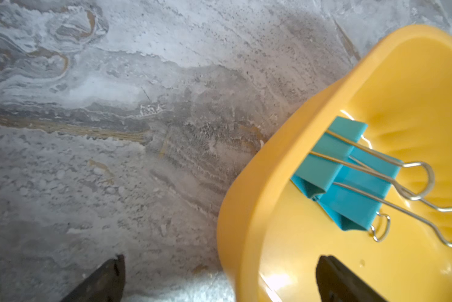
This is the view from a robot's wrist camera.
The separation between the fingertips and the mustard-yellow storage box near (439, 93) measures thirteen centimetres.
